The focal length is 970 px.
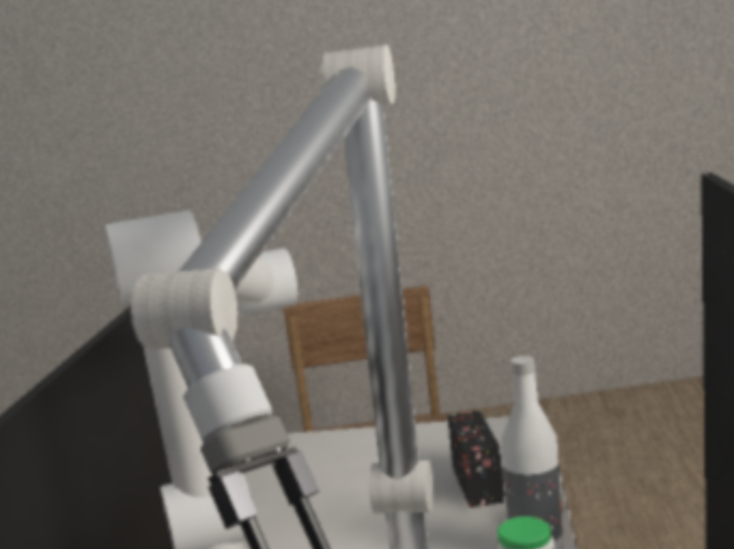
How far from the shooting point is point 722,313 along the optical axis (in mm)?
1664

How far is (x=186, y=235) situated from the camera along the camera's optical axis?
1.182m

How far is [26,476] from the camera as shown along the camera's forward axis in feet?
4.122

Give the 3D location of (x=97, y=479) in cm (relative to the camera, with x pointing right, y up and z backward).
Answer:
(-42.0, -31.8, -148.0)

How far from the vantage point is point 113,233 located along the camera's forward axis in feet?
3.836

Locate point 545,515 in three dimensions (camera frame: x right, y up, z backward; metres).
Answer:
(0.245, -0.331, -1.307)

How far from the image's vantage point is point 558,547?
132.9 cm

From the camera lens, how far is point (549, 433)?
1.298 metres

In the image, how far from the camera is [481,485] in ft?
4.996

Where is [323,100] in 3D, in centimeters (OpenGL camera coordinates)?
(-4.7, 18.8, -107.0)

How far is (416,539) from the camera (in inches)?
48.17

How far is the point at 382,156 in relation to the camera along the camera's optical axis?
1150 millimetres
